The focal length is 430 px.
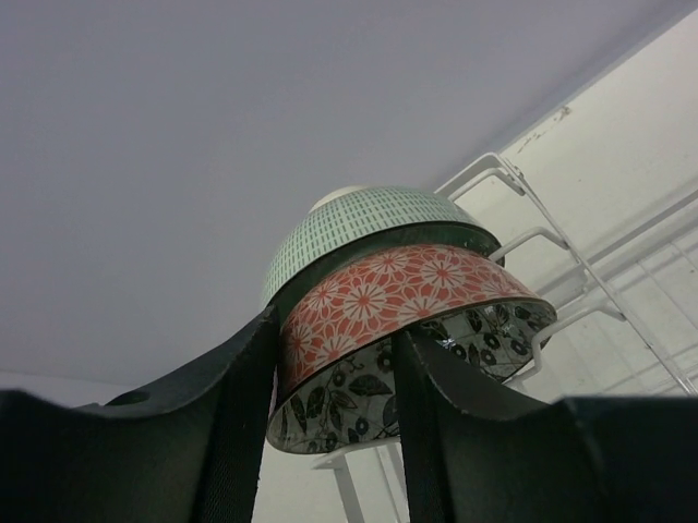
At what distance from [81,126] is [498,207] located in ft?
1.327

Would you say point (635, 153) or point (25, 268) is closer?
point (635, 153)

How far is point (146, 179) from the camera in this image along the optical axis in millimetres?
398

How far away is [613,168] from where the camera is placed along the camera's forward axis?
407 millimetres

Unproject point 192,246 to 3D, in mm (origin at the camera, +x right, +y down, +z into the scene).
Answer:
(-186, -21, 483)

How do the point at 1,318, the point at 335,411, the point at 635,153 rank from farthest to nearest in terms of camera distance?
the point at 1,318 → the point at 635,153 → the point at 335,411

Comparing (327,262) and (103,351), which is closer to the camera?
(327,262)

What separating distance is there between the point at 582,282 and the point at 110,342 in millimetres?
581

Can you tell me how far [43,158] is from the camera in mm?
352

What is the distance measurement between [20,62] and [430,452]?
0.375m

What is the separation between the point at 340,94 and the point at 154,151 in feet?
0.580

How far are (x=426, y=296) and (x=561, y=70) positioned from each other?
17.03 inches

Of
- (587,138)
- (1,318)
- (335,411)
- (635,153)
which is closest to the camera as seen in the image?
(335,411)

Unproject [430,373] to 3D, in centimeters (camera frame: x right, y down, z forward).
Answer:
(1.4, 2.1, 8.3)

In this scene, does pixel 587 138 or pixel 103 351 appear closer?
pixel 587 138

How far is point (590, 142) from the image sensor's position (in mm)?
428

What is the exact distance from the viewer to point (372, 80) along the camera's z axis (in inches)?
15.38

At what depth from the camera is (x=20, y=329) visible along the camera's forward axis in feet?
1.633

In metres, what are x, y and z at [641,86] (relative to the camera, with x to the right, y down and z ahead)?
(0.282, -0.176, 0.415)

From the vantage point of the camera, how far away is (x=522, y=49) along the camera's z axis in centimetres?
41.4

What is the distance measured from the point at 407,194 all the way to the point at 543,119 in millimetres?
382

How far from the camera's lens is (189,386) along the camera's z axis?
7.6 centimetres

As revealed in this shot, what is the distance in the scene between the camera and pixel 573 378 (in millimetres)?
376
